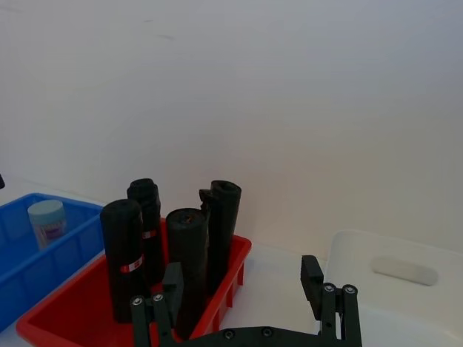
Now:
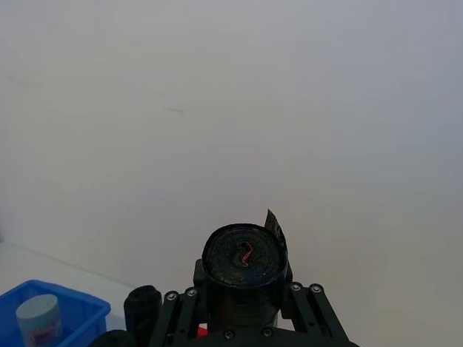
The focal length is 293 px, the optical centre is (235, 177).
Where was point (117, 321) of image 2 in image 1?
hidden
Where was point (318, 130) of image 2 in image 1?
[288, 54]
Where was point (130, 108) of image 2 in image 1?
[121, 35]
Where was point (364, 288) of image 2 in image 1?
[320, 190]
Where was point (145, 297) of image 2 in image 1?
[144, 184]
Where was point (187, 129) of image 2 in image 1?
[175, 55]
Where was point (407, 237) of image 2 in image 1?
[354, 143]
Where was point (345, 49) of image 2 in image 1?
out of view
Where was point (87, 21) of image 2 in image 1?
out of view
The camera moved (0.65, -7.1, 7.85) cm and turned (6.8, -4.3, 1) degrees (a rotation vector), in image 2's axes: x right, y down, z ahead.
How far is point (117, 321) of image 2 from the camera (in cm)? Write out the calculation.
Match in image 1: hidden, so can't triangulate
Depth by eye ≈ 50.2 cm
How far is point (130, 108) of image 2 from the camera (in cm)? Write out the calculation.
Match in image 1: (121, 35)
Lens distortion: small
Without the rotation = (121, 35) rotated by (-6.8, 4.3, -1) degrees = (148, 80)
Disparity in y = 80 − 108 = -28 px
Pixels from centre = 80 − 177 = -97 px
Depth = (focal length × move down − pixels from centre × move ahead) / disparity = (293 × (-7.1) − (-97) × 7.85) / (-28) = (-2080.3 − (-761.45)) / (-28) = -1318.85 / (-28) = 47.1 cm
